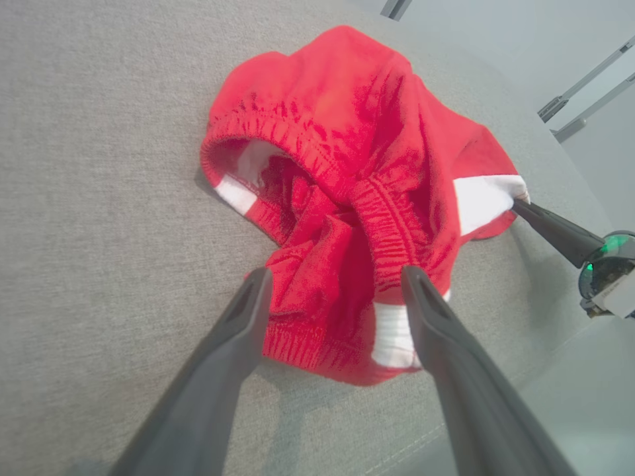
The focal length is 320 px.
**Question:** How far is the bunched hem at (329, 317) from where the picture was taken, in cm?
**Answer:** 13.6 centimetres or so.

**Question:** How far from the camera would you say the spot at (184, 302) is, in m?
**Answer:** About 0.153 metres.

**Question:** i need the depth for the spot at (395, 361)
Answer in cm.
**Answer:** The spot at (395, 361) sits about 11.0 centimetres away.

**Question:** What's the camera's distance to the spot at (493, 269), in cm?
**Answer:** About 26.8 centimetres.

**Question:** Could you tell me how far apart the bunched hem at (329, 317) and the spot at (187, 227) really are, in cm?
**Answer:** I get 8.5 centimetres.

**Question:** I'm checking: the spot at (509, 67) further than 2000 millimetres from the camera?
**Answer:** No.

